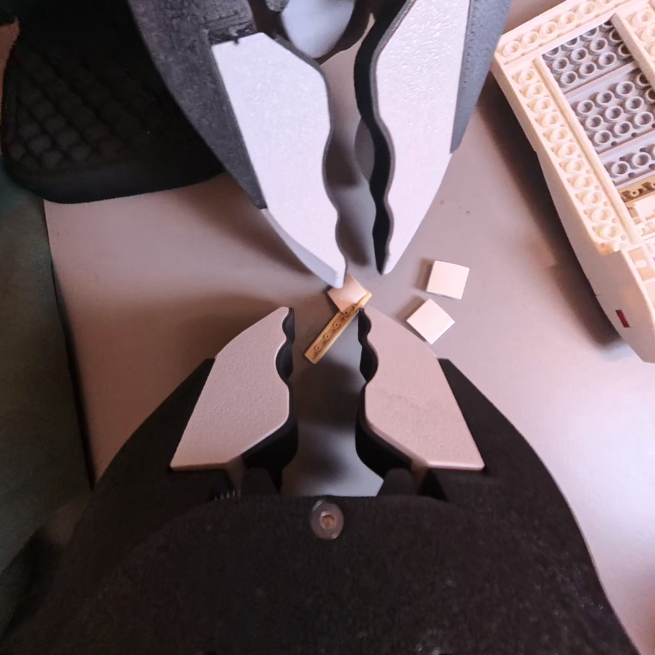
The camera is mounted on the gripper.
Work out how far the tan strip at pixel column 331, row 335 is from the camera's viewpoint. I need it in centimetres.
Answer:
14.9
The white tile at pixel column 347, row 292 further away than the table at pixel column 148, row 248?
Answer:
no
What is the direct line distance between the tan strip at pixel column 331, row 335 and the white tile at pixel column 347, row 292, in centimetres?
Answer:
2.5
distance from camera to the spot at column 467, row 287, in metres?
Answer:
0.140
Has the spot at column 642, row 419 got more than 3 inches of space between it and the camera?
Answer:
yes
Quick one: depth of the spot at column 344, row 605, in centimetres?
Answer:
4.0
